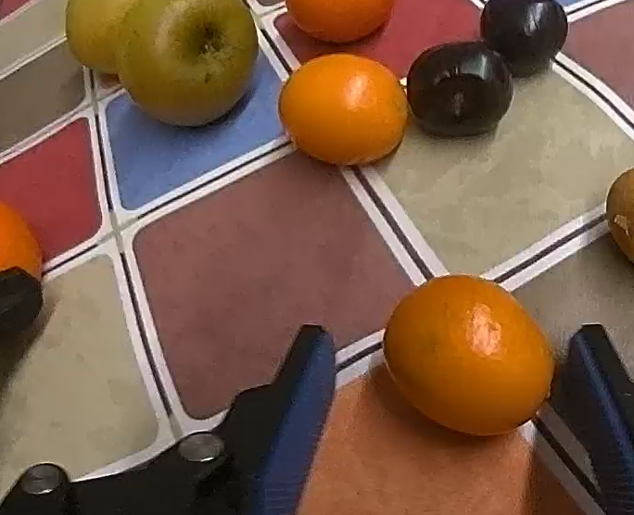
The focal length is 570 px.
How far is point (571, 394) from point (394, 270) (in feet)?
0.179

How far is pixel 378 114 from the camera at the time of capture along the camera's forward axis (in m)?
0.146

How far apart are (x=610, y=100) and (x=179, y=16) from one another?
0.136 m

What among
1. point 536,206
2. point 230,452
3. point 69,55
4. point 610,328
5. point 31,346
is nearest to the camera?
point 230,452

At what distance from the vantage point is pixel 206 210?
17.3 centimetres

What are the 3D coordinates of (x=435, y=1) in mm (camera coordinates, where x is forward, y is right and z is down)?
(198, 42, -97)

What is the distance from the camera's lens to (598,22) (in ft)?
0.563

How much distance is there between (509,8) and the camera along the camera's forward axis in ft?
0.506

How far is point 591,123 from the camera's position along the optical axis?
0.495 feet

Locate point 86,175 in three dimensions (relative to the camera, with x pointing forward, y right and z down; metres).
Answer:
(0.197, -0.086, -0.027)

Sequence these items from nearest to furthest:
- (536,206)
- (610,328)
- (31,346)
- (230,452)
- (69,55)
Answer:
(230,452) → (610,328) → (536,206) → (31,346) → (69,55)

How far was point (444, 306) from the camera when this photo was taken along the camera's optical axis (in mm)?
106

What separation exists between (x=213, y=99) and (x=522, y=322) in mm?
117

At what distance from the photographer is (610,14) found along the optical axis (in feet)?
0.565

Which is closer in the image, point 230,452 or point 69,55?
point 230,452

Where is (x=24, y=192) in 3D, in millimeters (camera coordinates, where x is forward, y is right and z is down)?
(204, -117, -21)

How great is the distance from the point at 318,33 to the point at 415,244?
8.6 cm

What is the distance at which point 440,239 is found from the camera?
5.72 inches

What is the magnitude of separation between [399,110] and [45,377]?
0.130 metres

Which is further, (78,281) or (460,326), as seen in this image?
(78,281)

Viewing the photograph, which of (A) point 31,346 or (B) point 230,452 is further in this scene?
(A) point 31,346

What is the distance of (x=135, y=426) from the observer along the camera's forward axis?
142mm

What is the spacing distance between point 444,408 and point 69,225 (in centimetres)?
14.3
